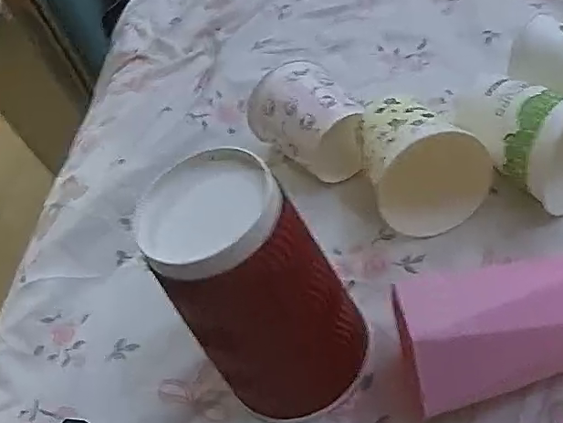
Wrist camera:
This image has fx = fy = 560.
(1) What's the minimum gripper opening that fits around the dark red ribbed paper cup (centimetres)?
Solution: Maybe 6.1 cm.
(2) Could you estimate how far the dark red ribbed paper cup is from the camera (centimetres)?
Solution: It's 19.6 cm away.
